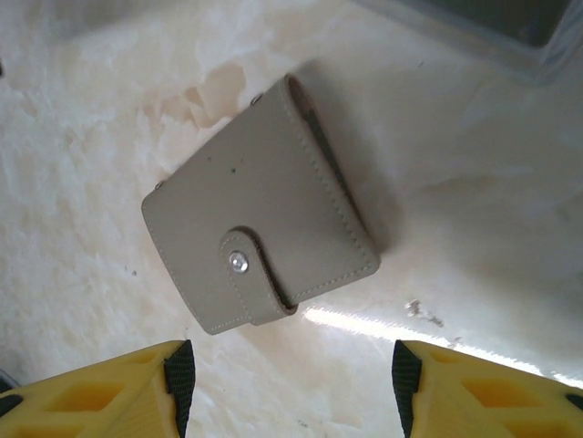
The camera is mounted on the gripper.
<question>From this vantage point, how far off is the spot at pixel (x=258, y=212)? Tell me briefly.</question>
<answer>I'd say 0.141 m.</answer>
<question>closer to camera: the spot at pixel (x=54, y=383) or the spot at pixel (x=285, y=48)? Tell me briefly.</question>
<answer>The spot at pixel (x=54, y=383) is nearer.</answer>
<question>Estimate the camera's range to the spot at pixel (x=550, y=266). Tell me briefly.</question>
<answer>Its depth is about 0.105 m.</answer>
